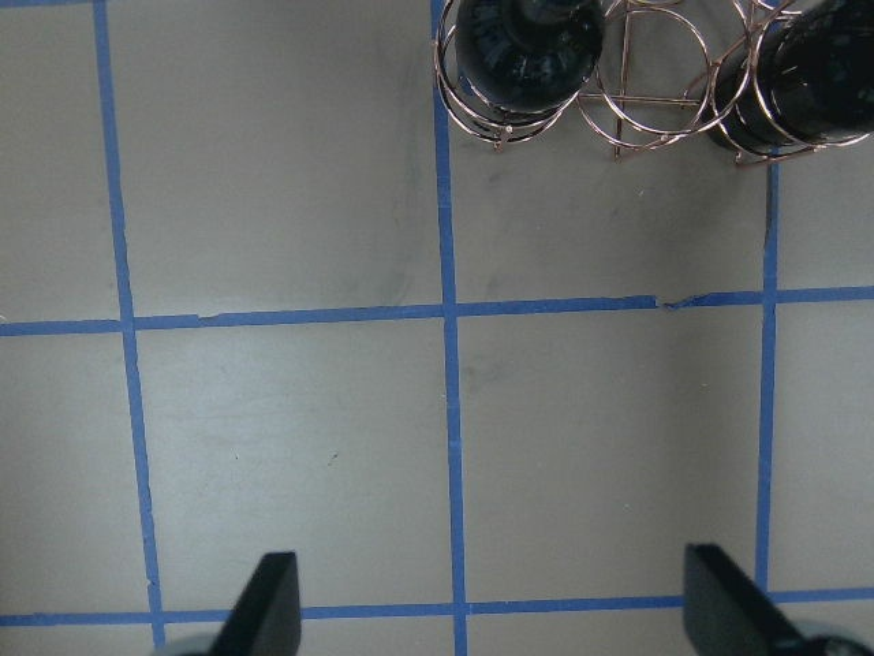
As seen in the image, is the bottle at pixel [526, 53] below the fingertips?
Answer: No.
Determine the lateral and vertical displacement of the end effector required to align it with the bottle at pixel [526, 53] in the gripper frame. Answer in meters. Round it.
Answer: Shift 0.03 meters to the right and 0.17 meters up.
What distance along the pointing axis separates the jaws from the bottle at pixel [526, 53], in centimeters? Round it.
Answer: 14 centimeters in the pointing direction.
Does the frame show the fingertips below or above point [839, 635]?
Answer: The fingertips appear above point [839, 635] in the frame.
